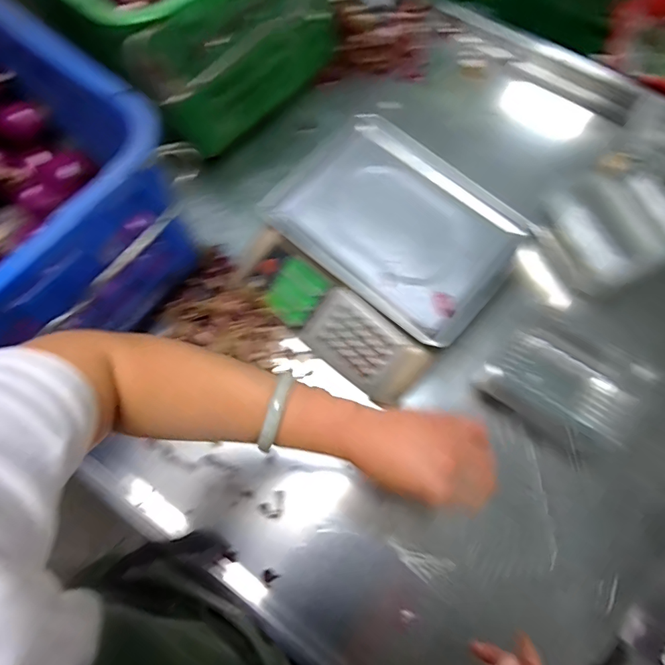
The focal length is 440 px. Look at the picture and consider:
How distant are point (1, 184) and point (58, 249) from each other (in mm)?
424

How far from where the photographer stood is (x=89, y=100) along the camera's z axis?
77.5cm

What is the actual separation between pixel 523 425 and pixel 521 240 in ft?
0.85

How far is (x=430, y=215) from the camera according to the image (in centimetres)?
65.3

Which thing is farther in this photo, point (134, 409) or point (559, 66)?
point (559, 66)

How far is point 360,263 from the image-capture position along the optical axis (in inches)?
25.47

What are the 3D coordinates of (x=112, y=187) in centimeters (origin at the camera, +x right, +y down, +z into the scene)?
(-23.3, -15.4, 46.5)

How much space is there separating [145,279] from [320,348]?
27.4cm

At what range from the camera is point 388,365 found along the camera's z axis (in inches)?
24.87

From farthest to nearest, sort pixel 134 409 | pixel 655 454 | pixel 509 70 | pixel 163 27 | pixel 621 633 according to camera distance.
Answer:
pixel 509 70, pixel 655 454, pixel 621 633, pixel 163 27, pixel 134 409

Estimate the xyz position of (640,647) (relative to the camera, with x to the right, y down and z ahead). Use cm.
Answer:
(43.0, 44.0, 60.3)

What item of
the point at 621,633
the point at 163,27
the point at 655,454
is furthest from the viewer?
the point at 655,454

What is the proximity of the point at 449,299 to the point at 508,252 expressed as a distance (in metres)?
0.11

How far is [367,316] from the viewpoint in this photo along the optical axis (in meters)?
0.65

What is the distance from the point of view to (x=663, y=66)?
3.884ft

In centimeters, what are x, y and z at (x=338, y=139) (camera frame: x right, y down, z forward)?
(1.0, -29.9, 67.8)

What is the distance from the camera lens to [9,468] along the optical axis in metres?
0.21

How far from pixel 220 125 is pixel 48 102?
28.8 cm

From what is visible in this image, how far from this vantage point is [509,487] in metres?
0.65

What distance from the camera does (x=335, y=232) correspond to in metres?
0.65

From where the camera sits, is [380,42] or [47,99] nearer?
[47,99]

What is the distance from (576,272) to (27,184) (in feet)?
2.97

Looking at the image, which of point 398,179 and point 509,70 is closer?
point 398,179
